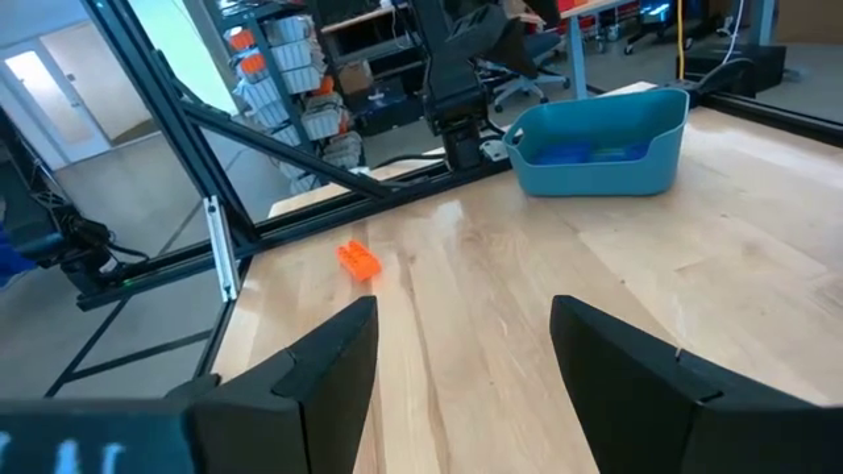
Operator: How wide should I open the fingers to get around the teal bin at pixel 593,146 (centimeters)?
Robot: Close to 17.9 centimeters.
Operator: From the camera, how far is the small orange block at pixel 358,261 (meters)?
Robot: Its depth is about 0.508 meters.
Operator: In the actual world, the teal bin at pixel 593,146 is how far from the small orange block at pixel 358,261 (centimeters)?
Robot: About 35.7 centimeters apart.
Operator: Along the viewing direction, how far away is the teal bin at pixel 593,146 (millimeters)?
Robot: Roughly 589 millimeters from the viewpoint.
